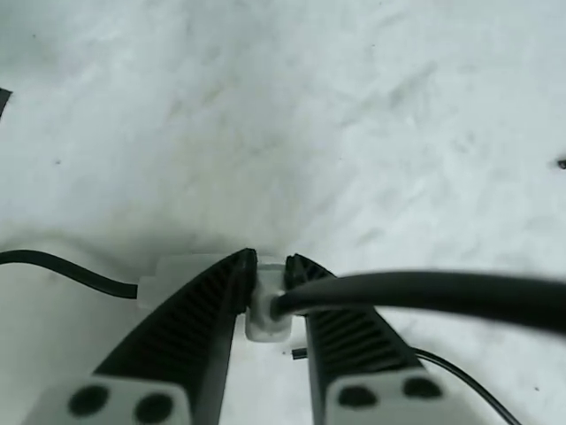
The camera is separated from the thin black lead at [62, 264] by 16.1cm.
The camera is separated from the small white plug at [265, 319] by 12.1cm.
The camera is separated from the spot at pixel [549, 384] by 16.5cm.
